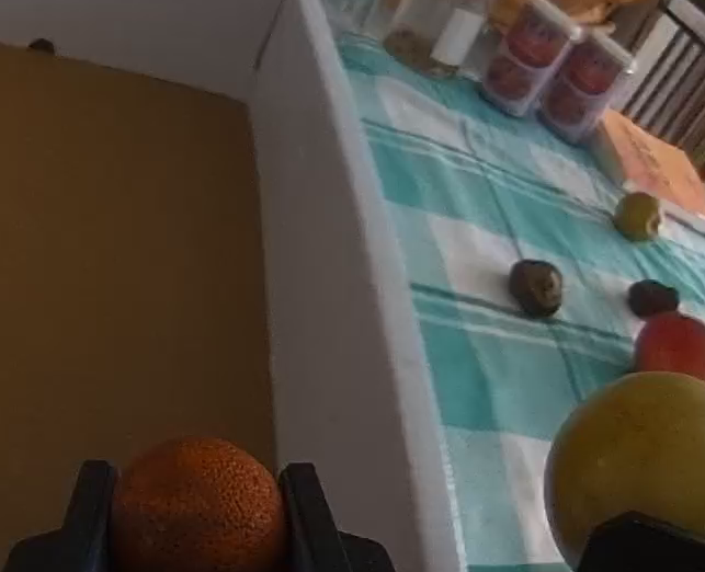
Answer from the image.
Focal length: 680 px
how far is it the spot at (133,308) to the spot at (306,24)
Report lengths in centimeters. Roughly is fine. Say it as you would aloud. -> Eighteen centimetres.
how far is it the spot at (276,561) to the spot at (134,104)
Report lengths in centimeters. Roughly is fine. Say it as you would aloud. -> Thirty-five centimetres.
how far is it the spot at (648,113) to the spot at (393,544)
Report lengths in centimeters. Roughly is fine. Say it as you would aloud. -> Two hundred sixty-two centimetres.
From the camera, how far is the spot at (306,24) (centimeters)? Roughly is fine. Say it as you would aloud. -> Thirty-five centimetres.
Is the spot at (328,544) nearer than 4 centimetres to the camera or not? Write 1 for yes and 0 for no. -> 0
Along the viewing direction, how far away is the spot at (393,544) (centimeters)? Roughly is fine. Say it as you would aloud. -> Eighteen centimetres.
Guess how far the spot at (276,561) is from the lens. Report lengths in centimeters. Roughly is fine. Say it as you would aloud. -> Ten centimetres.
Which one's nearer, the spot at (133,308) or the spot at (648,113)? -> The spot at (133,308).
